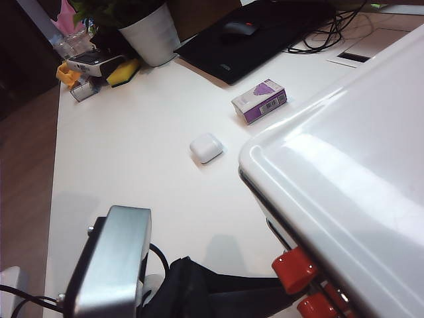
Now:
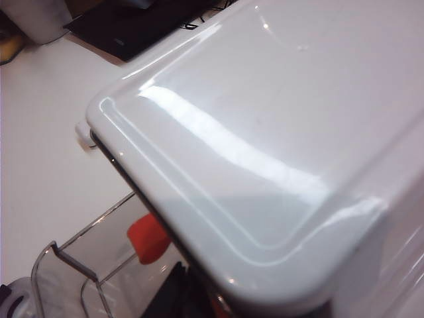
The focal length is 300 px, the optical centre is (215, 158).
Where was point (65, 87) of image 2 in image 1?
[177, 108]
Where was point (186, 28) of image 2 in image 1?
[289, 52]
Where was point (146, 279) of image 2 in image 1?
hidden
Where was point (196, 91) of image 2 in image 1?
[341, 149]
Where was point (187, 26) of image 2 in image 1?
[289, 50]
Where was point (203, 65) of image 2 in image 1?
[345, 123]
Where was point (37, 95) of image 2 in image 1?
[153, 113]
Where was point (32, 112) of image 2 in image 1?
[150, 129]
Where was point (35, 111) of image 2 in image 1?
[152, 128]
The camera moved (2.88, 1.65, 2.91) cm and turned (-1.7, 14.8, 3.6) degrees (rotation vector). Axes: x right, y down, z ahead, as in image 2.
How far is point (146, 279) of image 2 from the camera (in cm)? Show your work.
Match in image 1: hidden, so can't triangulate
Depth ≈ 25.0 cm
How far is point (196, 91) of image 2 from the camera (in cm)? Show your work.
Match in image 1: (341, 149)
Lens distortion: small
Corrected for the turn = (341, 149) rotated by (1.7, -14.8, -3.6) degrees = (256, 136)
Disparity in x = 256 - 196 = 60 px
Pixels from centre = 256 - 215 = 41 px
Depth = (focal length * move right - pixels from centre * move ahead) / disparity = (300 * 2.88 - 41 * 2.91) / 60 = (864 - 119.31) / 60 = 744.69 / 60 = 12.4 cm
